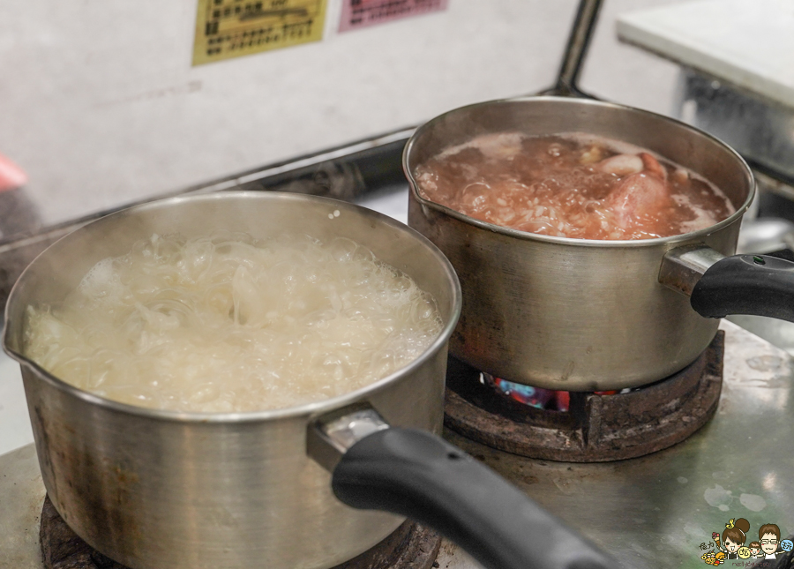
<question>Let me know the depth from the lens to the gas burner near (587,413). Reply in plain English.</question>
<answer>Close to 66.3 centimetres.</answer>
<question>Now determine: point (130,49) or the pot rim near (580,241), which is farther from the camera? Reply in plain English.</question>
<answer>Point (130,49) is deeper.</answer>
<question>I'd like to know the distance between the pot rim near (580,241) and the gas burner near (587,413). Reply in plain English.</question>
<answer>The distance is about 11.6 centimetres.</answer>
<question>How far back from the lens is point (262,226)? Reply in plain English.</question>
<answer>The camera is 65.0 centimetres from point (262,226).</answer>
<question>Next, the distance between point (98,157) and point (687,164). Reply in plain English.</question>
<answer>Looks like 36.5 centimetres.</answer>
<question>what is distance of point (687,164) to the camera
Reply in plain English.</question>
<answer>The camera is 75.7 centimetres from point (687,164).</answer>
